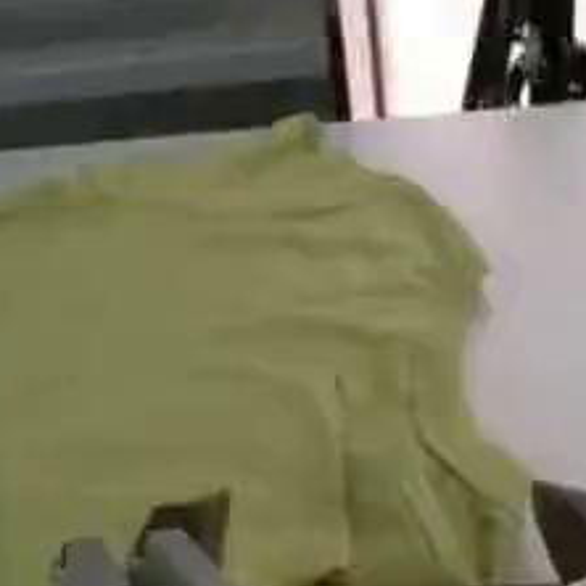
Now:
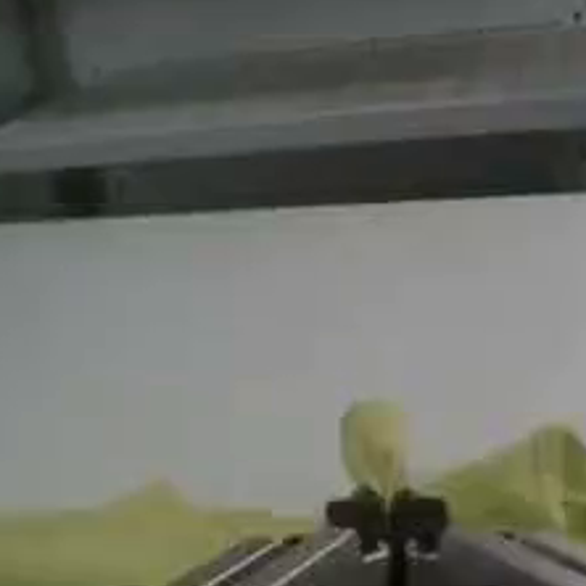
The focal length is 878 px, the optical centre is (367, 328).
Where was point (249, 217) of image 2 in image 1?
out of view
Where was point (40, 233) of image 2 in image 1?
out of view
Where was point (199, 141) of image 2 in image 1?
out of view
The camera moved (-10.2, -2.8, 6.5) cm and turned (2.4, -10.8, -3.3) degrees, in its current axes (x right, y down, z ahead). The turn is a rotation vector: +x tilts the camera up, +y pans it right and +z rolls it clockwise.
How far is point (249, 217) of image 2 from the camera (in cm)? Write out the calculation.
Same point in image 1: out of view, so can't triangulate
Depth ≈ 56.6 cm
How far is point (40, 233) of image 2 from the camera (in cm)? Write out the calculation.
Same point in image 1: out of view, so can't triangulate
Depth ≈ 60.3 cm
